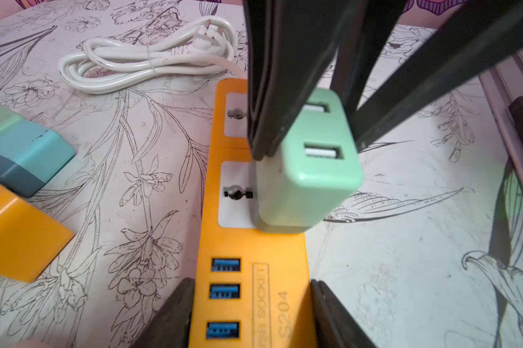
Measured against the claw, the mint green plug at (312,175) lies right.
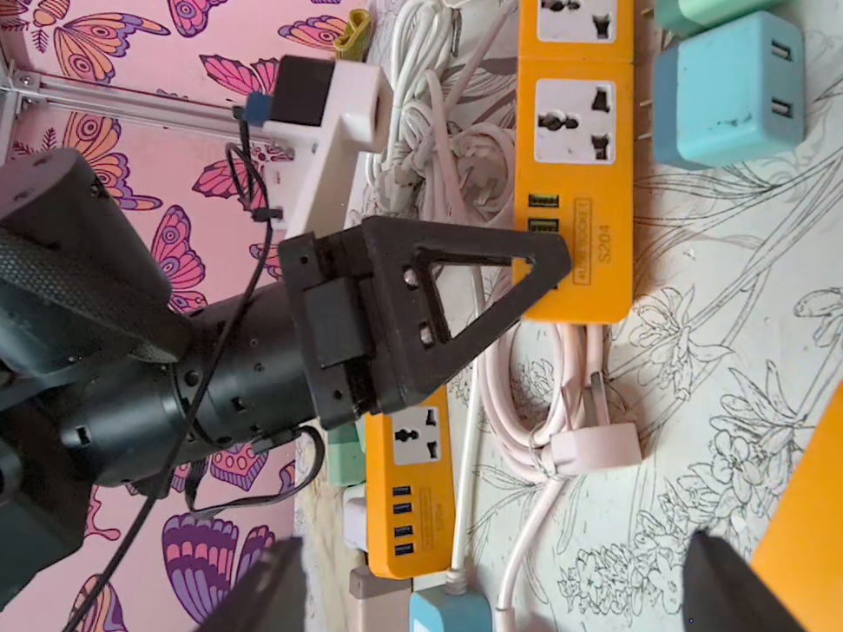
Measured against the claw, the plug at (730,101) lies right.
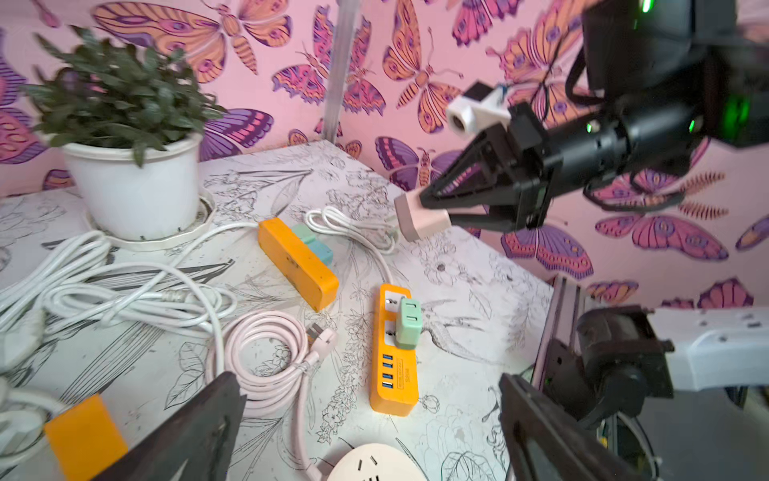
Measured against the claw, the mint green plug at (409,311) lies right.
